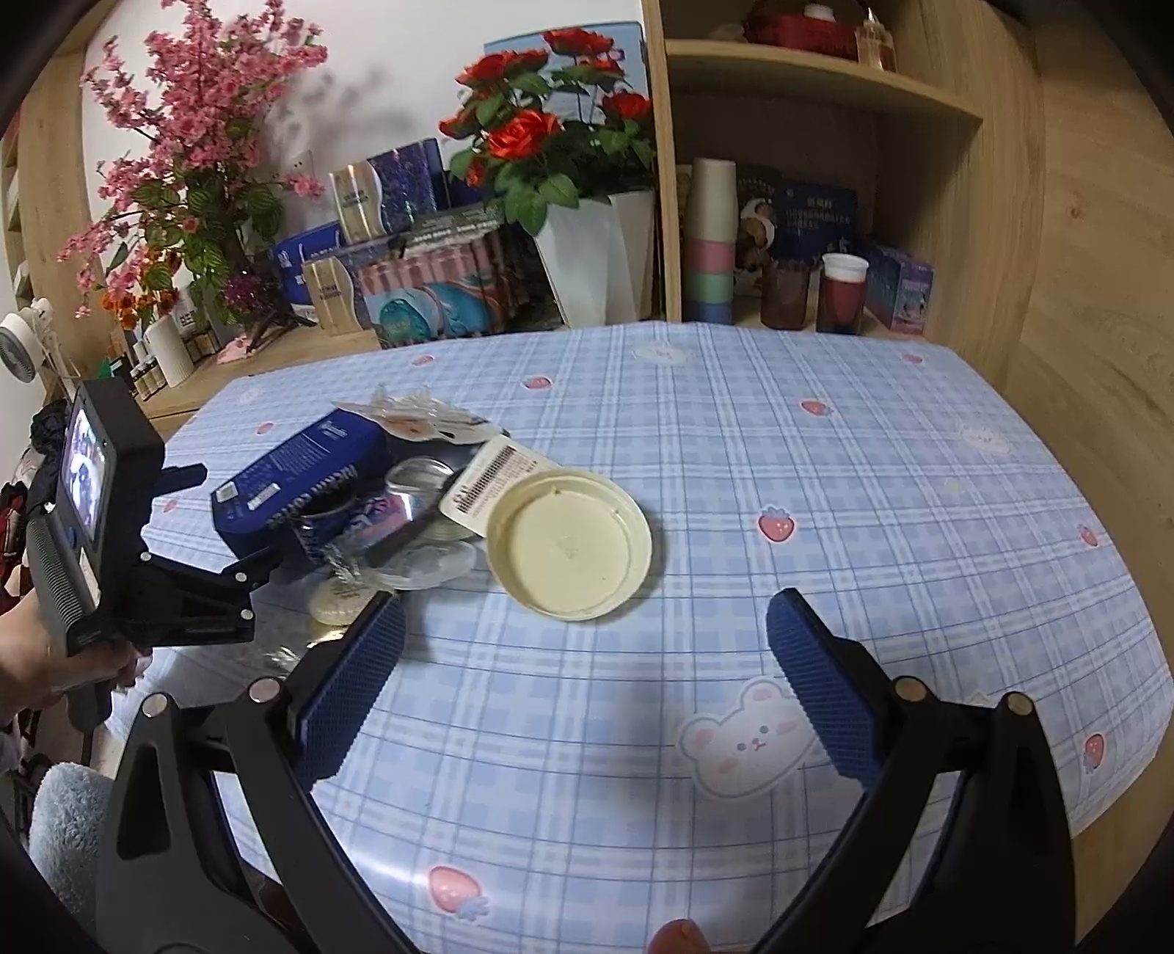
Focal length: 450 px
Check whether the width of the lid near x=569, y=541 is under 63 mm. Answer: Nope
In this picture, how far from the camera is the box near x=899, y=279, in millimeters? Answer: 503
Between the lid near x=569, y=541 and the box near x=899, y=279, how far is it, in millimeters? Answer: 616
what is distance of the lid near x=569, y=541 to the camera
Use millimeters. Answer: 261
